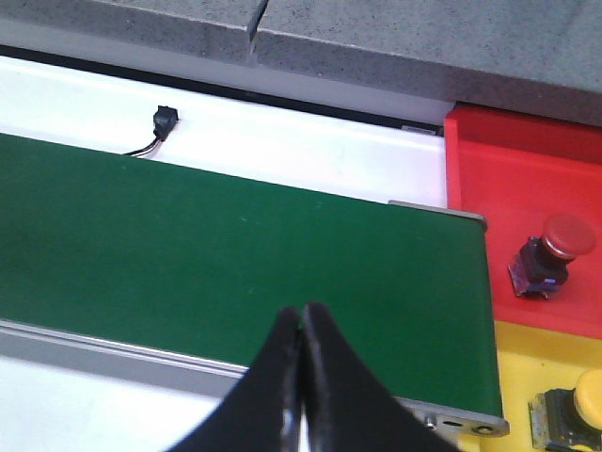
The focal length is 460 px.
the small black connector near (166, 118) lateral offset from the fingertips (meters; use signs: + is right): -0.145
range to the yellow button near (588, 390) from gripper tips (meters): 0.251
jaw tip to the domed red button near (571, 237) distance (meters): 0.311
the small black connector near (166, 118) offset from the fingertips along pointing direction (meters): 0.396
